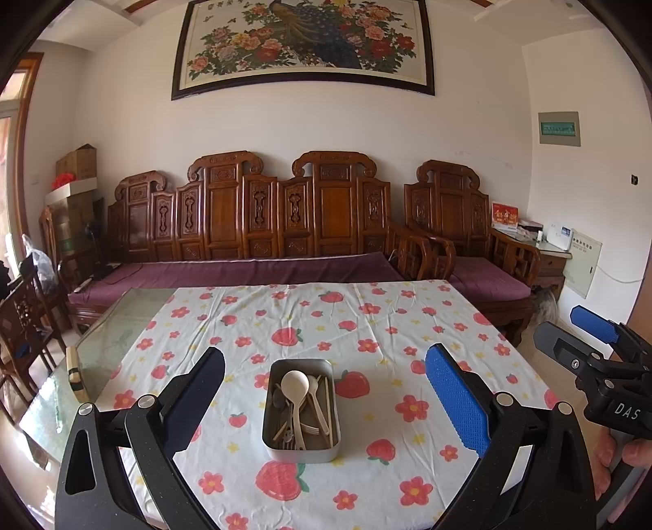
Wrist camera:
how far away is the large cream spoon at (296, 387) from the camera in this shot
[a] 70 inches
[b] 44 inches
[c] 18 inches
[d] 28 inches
[c]

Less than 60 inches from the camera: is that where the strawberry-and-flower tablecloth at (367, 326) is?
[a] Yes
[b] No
[a]

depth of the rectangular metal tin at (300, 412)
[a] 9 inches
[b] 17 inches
[b]

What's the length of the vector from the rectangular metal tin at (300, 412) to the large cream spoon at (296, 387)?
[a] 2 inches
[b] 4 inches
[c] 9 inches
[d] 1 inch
[a]

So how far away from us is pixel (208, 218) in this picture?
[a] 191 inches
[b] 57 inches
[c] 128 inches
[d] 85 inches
[b]

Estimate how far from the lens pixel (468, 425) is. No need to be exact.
3 inches

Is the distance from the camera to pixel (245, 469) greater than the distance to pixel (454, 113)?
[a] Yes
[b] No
[b]

